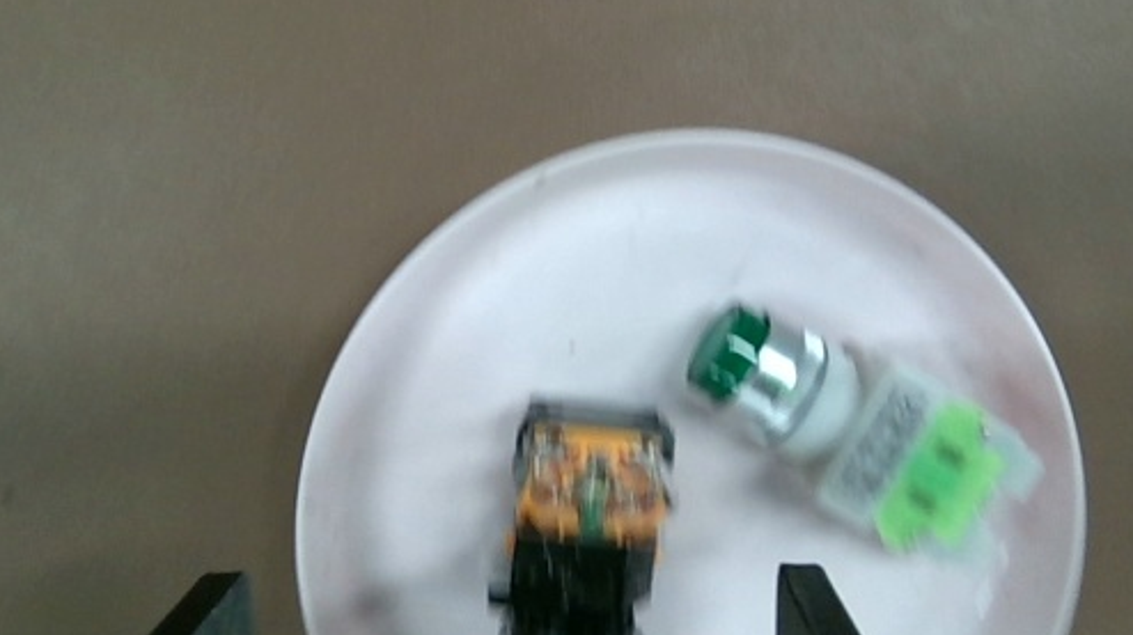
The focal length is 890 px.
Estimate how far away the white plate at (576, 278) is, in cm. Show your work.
Physical size ≈ 18.1 cm
Edges: (303, 461), (1079, 461)
Size in pixels = 1079 − 303 = 776 px
Depth = focal length × physical size ÷ size in pixels = 890 × 18.1 ÷ 776 = 20.8 cm
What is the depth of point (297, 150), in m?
0.211
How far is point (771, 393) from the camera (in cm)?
19.5
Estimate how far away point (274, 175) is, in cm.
21.1
